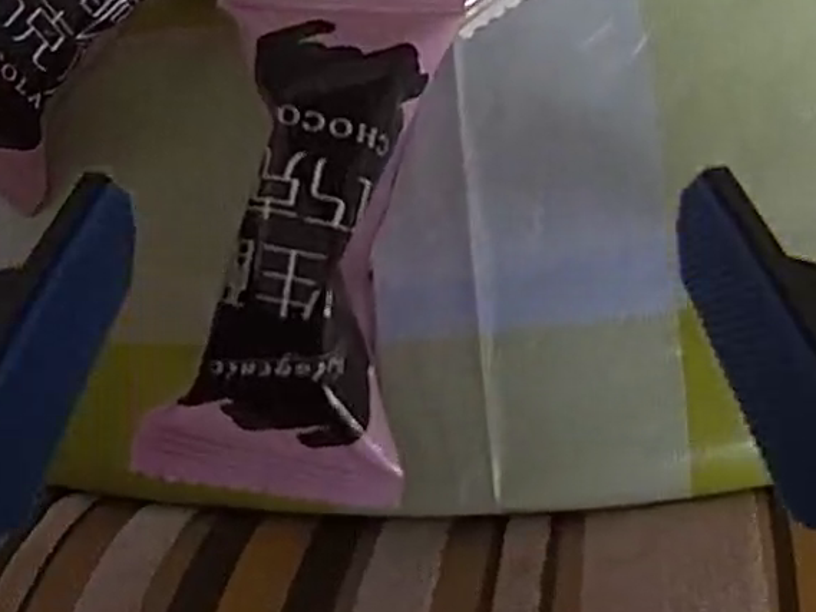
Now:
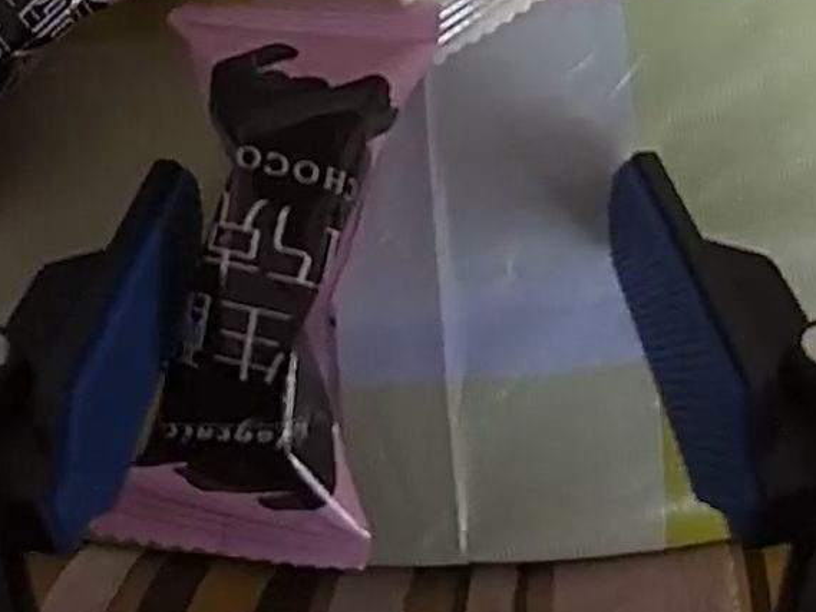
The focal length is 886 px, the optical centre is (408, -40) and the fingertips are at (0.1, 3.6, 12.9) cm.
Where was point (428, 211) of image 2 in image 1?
[460, 171]
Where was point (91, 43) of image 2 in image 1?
[152, 27]
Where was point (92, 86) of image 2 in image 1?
[152, 66]
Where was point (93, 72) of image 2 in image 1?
[153, 53]
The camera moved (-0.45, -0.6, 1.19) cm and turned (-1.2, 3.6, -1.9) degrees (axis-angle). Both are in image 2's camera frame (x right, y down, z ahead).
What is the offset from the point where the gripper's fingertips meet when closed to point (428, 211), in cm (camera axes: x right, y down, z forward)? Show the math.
In image 1: (460, 171)
Lens distortion: small
With the camera's turn undone = (460, 171) rotated by (1.2, -3.6, 1.9) degrees = (397, 152)
Parallax in y = 152 - 211 = -59 px
Pixels from centre = 152 - (-40) = 192 px
Depth = (focal length * move down - pixels from centre * move ahead) / parallax = (886 * (-0.6) - 192 * 1.19) / (-59) = (-531.6 - 228.48) / (-59) = -760.08 / (-59) = 12.9 cm
Right of the camera = (x - centre x) * depth / focal length = (428 - 408) * 12.9 / 886 = 0.3 cm
Down from the camera = (y - centre y) * depth / focal length = (211 - (-40)) * 12.9 / 886 = 3.7 cm
From the fingertips = (right, down, depth) - fingertips = (0.3, 3.7, 12.9) - (0.1, 3.6, 12.9) = (0.2, 0.1, 0.0) cm
If I closed now, would that point be between the fingertips? yes
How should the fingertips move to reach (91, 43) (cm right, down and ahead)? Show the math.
In image 1: (152, 27)
Lens distortion: small
With the camera's turn undone = (152, 27) rotated by (1.2, -3.6, 1.9) degrees = (89, 0)
Parallax in y = 0 - 43 = -43 px
Pixels from centre = 0 - (-40) = 40 px
Depth = (focal length * move down - pixels from centre * move ahead) / parallax = (886 * (-0.6) - 40 * 1.19) / (-43) = (-531.6 - 47.6) / (-43) = -579.2 / (-43) = 13.5 cm
Right of the camera ≈ -5.1 cm
Down from the camera ≈ 1.3 cm
From the fingertips = (right, down, depth) - fingertips = (-5.1, 1.3, 13.5) - (0.1, 3.6, 12.9) = (-5.2, -2.3, 0.6) cm
If I closed now, would that point be between the fingertips? no
